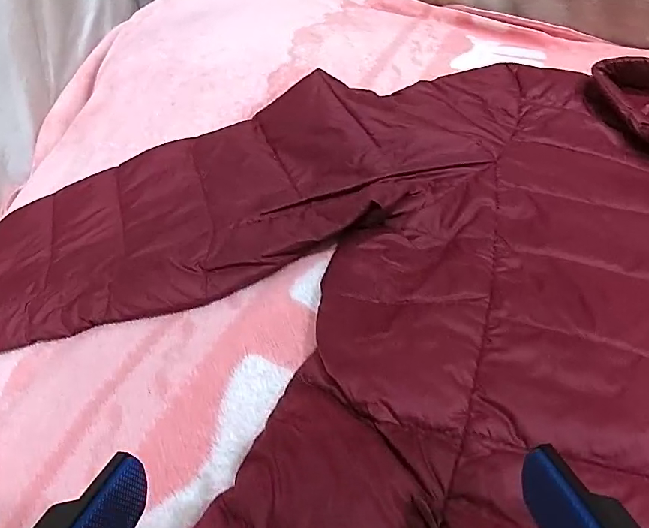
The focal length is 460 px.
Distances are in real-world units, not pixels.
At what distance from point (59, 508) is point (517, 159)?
297 mm

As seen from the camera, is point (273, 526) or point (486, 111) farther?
point (486, 111)

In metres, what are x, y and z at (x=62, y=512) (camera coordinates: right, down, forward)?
(-0.055, 0.049, 0.074)

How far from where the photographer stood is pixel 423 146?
0.956ft

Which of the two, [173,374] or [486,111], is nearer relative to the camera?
[173,374]

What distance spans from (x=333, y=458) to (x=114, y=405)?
115mm

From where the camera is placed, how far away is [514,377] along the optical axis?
165mm

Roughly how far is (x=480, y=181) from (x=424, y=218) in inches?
1.97

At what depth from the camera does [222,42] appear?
1.305 ft

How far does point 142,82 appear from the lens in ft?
1.287

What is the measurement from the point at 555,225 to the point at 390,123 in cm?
13.1

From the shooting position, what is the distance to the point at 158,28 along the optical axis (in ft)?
1.397

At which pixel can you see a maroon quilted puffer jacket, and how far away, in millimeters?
[593,315], 181 millimeters

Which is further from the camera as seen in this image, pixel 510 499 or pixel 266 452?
pixel 266 452

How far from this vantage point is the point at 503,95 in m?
0.333

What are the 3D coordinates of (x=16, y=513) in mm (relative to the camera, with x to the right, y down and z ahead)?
(-147, 112, 159)

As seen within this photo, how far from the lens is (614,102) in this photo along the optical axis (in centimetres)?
29.2

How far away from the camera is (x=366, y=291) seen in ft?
0.702
